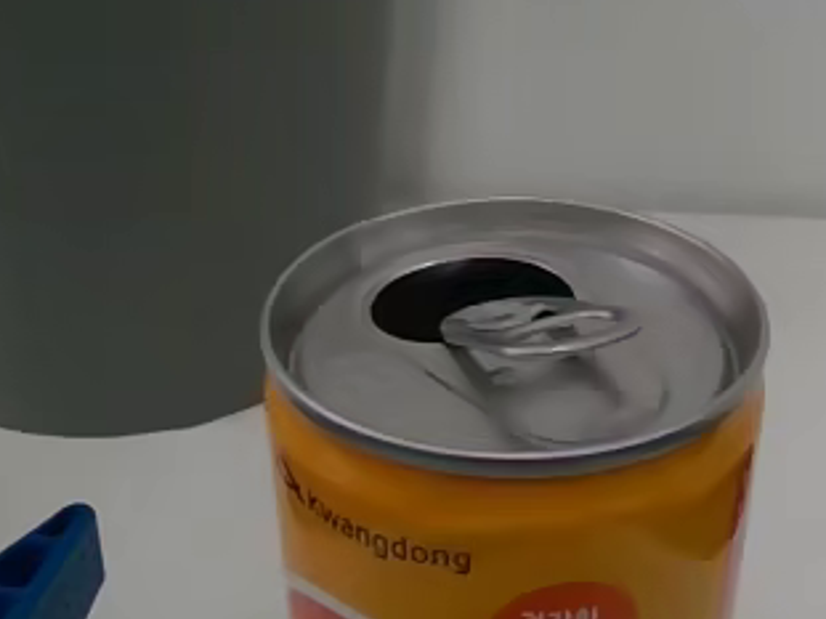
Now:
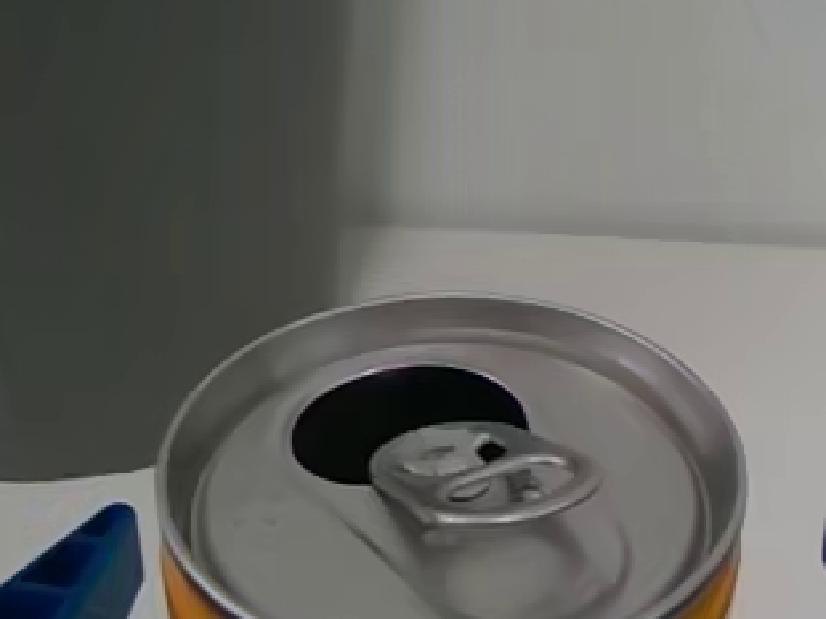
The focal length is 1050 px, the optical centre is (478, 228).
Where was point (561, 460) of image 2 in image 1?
[606, 314]
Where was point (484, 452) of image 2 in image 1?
[539, 316]
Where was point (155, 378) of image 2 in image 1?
[212, 338]
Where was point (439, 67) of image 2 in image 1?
[472, 49]
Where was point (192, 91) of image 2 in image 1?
[246, 63]
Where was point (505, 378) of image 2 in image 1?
[555, 265]
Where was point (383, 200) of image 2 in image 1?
[420, 179]
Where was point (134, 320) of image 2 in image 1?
[192, 281]
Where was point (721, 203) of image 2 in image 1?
[747, 176]
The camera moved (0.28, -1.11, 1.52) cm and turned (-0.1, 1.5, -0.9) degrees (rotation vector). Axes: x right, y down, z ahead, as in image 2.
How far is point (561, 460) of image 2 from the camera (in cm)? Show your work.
In image 1: (606, 314)
Lens distortion: small
Corrected for the turn = (606, 314) rotated by (0.1, -1.5, 0.9) degrees = (577, 314)
Shift in y = 314 − 460 = -146 px
Pixels from centre = 314 − 228 = 86 px
Depth = (focal length × move down − pixels from centre × move ahead) / shift = (1050 × (-1.11) − 86 × 1.52) / (-146) = (-1165.5 − 130.72) / (-146) = -1296.22 / (-146) = 8.9 cm
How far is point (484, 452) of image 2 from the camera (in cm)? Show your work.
In image 1: (539, 316)
Lens distortion: small
Corrected for the turn = (539, 316) rotated by (0.1, -1.5, 0.9) degrees = (510, 315)
Shift in y = 315 − 452 = -137 px
Pixels from centre = 315 − 228 = 87 px
Depth = (focal length × move down − pixels from centre × move ahead) / shift = (1050 × (-1.11) − 87 × 1.52) / (-137) = (-1165.5 − 132.24) / (-137) = -1297.74 / (-137) = 9.5 cm
